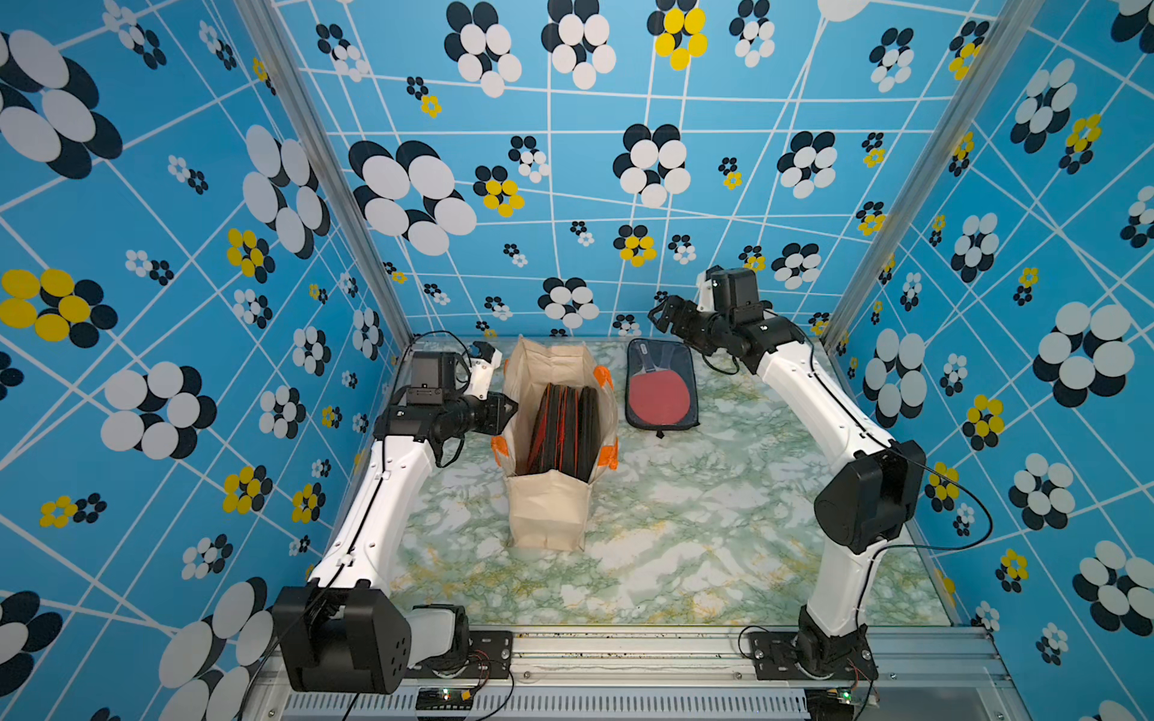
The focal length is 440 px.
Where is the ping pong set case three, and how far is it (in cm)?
(567, 397), 90.1 cm
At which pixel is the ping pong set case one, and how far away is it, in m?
(660, 395), 1.080 m
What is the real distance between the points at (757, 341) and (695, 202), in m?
0.487
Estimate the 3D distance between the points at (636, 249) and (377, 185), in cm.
58.3
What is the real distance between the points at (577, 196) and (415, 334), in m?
0.619
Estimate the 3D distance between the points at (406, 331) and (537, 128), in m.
0.663
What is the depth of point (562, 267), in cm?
109.8
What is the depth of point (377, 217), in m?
0.985
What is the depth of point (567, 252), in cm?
106.2
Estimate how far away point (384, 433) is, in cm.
53.5
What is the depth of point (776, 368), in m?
0.585
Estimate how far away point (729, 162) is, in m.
0.900
